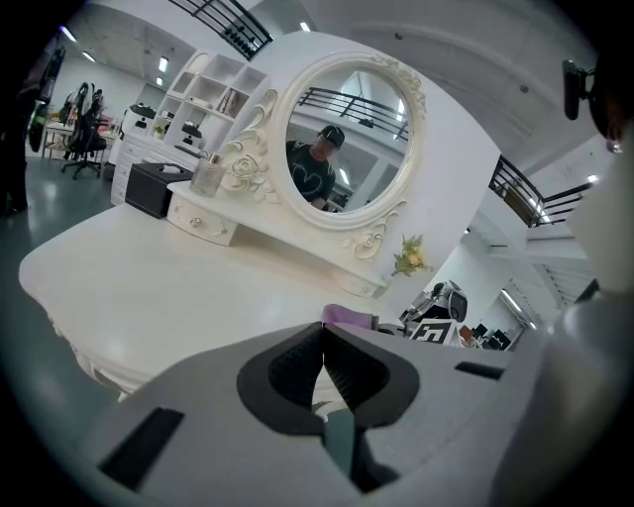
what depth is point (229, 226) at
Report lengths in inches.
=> 12.5
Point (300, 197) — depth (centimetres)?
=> 43.6
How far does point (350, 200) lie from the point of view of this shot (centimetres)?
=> 314.5
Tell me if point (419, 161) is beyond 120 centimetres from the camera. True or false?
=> False
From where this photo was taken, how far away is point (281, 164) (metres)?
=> 0.378
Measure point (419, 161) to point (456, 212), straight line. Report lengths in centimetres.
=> 41.5
